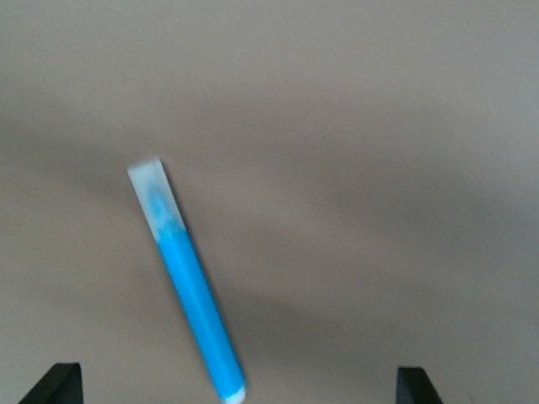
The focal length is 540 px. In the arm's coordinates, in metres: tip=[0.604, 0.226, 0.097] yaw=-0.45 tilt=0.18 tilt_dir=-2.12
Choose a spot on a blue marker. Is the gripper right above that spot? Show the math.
Blue marker: at (149, 177)
Spot straight below the gripper: (259, 250)
Gap right in the picture ≈ -0.050 m
Gap up in the picture ≈ 0.038 m
Picture right, in the arm's axes = (cos(yaw), sin(yaw)) = (cos(-0.45), sin(-0.45)) = (0.900, -0.435)
Picture up, in the arm's axes = (-sin(yaw), cos(yaw)) = (0.435, 0.900)
Move = gap right · picture right + gap up · picture up = -0.050 · (0.900, -0.435) + 0.038 · (0.435, 0.900) = (-0.028, 0.056) m
Target = tip + move = (0.604, 0.226) + (-0.028, 0.056) = (0.576, 0.282) m
Length of the move = √((-0.028)² + 0.056²) = 0.063 m
Lined up (within 0.02 m)? 0.063 ≥ 0.02, so no
